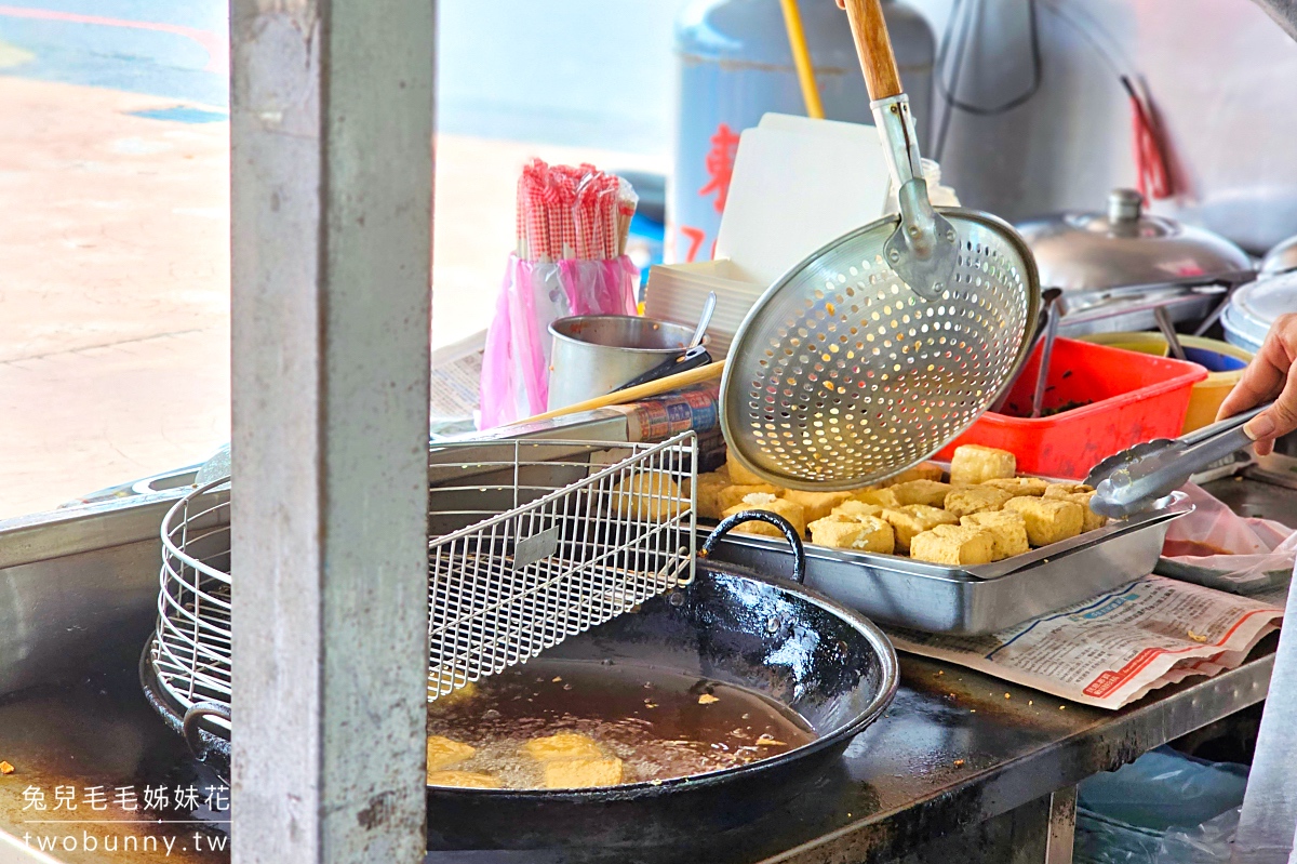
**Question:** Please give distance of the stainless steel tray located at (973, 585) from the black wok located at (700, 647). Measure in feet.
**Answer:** 0.7 ft

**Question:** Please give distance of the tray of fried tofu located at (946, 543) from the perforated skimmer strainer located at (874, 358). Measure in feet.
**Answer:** 0.6 ft

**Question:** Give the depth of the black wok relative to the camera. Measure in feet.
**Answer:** 5.2 ft

